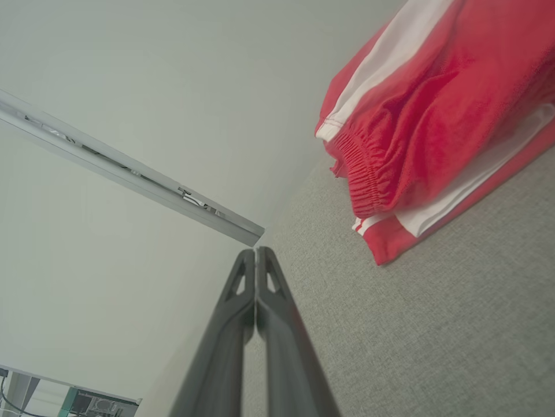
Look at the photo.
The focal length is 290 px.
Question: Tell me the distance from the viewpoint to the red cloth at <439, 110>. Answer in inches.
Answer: I'd estimate 8.5 inches.

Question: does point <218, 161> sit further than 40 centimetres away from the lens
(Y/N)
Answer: Y

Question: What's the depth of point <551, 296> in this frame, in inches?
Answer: Estimated at 5.3 inches.

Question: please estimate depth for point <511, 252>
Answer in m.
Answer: 0.166 metres or so.

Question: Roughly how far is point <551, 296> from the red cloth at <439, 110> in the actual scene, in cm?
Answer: About 13.7 centimetres apart.

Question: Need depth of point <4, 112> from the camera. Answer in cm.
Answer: About 56.8 centimetres from the camera.

